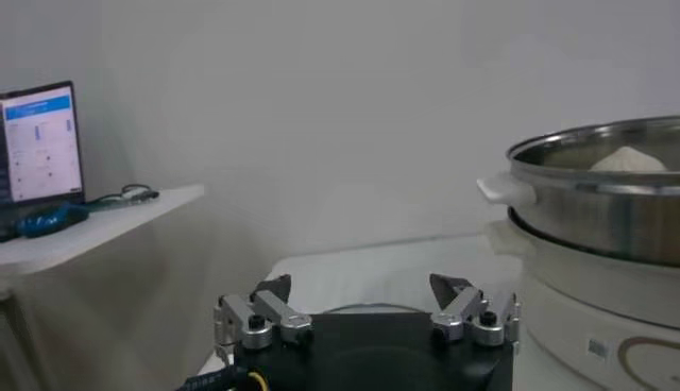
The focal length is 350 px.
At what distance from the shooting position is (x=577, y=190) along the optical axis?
294 mm

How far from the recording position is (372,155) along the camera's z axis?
72.2 cm

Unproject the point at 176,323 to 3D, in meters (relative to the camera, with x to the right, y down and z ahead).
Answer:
(-0.427, 0.319, 0.889)

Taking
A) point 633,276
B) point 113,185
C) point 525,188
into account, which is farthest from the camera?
point 113,185

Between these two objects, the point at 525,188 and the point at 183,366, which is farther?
the point at 183,366

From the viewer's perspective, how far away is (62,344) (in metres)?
0.956

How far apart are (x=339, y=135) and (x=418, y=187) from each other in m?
0.195

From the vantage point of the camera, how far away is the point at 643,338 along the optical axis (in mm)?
285

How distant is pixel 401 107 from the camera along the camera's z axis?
0.691 meters

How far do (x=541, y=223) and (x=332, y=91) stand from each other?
0.482m

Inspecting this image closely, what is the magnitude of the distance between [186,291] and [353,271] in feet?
1.509

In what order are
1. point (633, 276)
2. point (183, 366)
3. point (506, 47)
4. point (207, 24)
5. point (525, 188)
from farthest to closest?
point (183, 366) → point (207, 24) → point (506, 47) → point (525, 188) → point (633, 276)

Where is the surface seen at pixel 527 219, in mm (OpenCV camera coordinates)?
(196, 22, 370)

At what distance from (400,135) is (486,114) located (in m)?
0.169

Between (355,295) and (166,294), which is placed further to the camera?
(166,294)

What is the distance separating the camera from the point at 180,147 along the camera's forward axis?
2.534 ft

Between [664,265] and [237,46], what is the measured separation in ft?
2.396

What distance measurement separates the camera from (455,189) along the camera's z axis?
718mm

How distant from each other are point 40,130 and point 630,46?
1144 mm

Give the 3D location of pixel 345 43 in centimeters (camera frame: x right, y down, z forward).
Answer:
(0.5, -30.2, 67.5)

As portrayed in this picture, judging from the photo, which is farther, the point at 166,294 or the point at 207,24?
the point at 166,294

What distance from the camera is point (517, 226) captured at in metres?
0.380

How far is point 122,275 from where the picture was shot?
0.875 m
